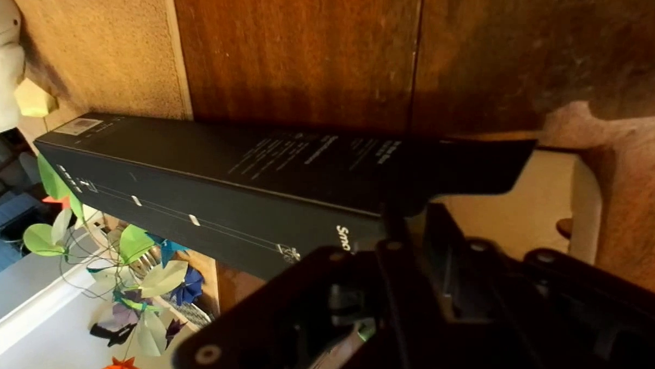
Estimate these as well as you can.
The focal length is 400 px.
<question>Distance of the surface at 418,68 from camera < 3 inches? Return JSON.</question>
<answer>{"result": false}</answer>
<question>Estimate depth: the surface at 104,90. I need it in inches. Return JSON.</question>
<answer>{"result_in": 16.6}</answer>
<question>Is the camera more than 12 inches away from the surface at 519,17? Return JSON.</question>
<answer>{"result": false}</answer>
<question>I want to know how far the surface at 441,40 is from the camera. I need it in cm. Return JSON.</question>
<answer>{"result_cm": 18.2}</answer>
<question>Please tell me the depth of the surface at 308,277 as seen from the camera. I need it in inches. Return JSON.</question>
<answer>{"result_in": 4.3}</answer>
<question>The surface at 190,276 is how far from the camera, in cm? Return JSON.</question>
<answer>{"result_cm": 58.9}</answer>
